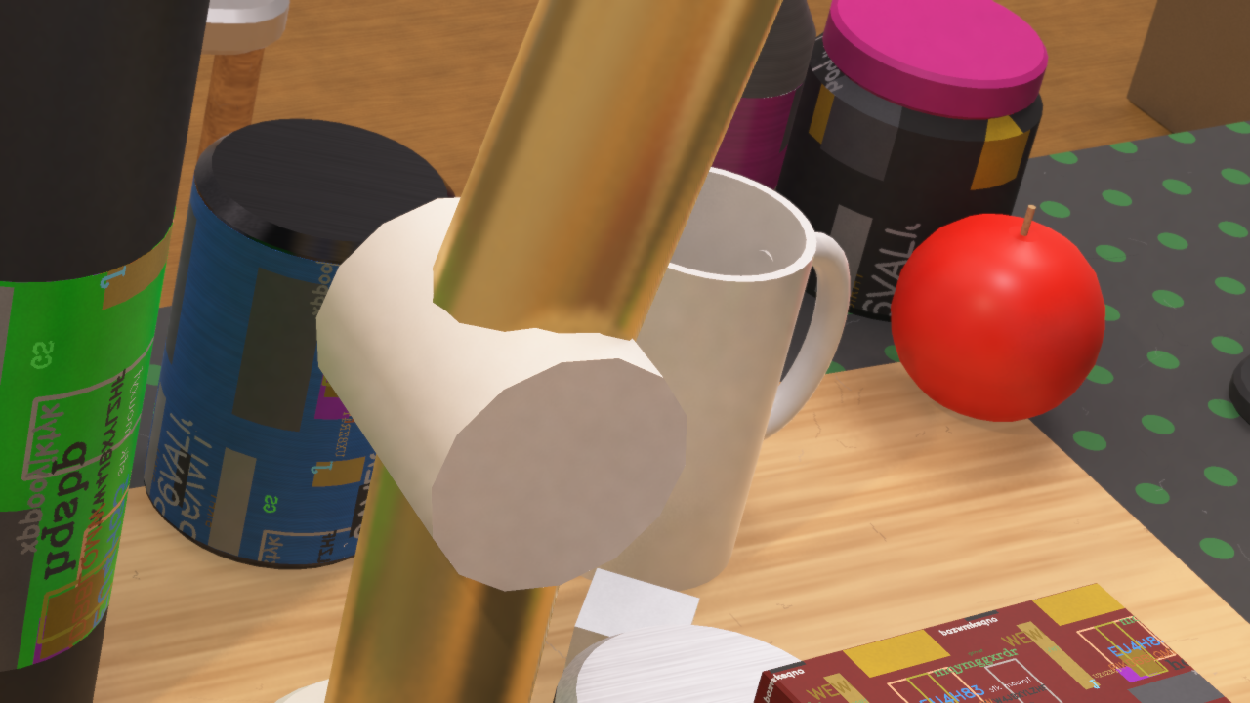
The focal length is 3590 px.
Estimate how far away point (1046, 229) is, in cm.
115.7
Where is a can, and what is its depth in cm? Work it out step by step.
Position in the image: (252, 342)
Edges: (220, 556), (342, 123)
Span in the image = sqrt((342 - 220)^2 + (556 - 123)^2) = 450 px
Actual span ≈ 12.7 cm
Distance from the camera = focal length * actual span / span in the image = 3590 * 12.7 / 450 = 101.3 cm
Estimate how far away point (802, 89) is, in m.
1.167
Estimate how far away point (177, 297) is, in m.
0.999
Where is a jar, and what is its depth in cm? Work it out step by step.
Position in the image: (910, 130)
Edges: (794, 123), (1020, 183)
Span in the image = sqrt((1020 - 794)^2 + (183 - 123)^2) = 234 px
Actual span ≈ 7.8 cm
Distance from the camera = focal length * actual span / span in the image = 3590 * 7.8 / 234 = 119.7 cm
